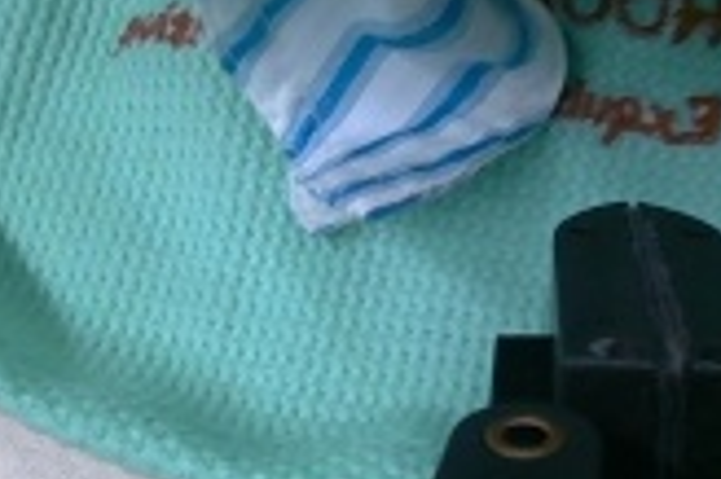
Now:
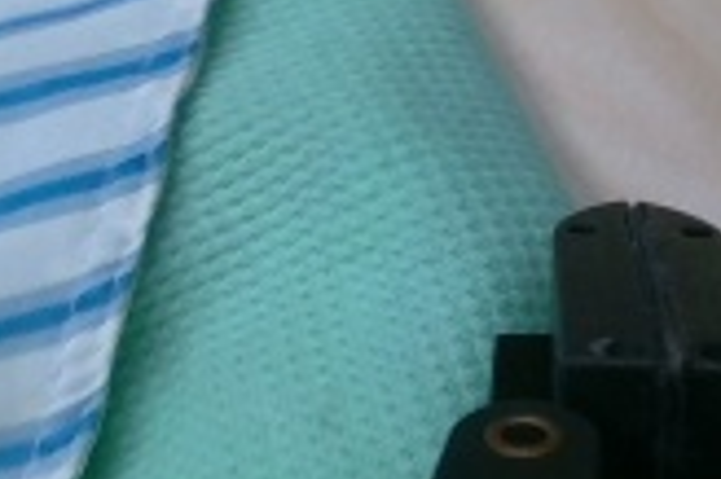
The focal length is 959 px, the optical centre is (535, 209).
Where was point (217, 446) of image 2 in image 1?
hidden
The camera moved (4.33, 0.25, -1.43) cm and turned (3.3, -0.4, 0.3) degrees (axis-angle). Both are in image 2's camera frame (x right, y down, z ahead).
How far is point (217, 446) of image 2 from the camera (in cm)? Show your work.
Match in image 1: hidden, so can't triangulate
Depth by eye: about 9.3 cm
